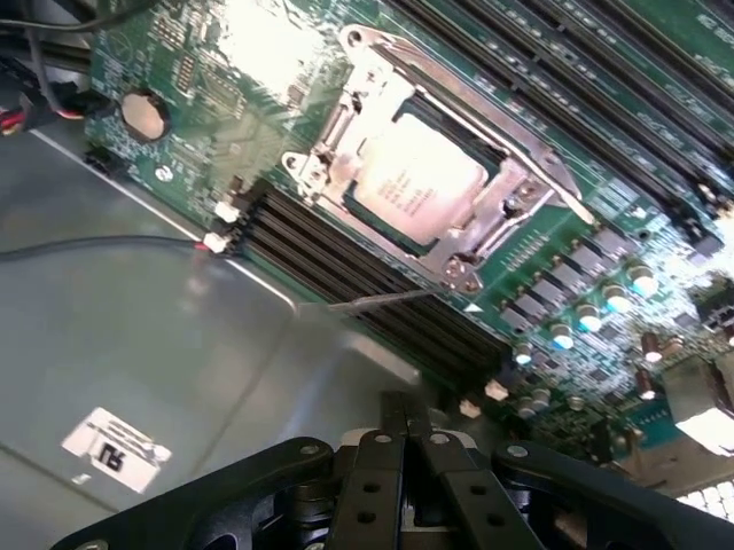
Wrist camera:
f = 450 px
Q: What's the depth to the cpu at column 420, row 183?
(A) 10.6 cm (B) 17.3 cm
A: (B)
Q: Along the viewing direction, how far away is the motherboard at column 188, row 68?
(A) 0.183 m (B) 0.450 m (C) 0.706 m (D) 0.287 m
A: (A)
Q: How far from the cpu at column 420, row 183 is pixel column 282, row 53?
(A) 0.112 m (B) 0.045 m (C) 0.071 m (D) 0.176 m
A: (C)
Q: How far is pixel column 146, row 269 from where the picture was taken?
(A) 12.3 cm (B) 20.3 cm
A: (B)
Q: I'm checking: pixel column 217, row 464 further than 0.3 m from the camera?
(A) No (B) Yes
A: (A)
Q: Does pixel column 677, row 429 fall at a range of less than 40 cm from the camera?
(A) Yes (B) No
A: (A)
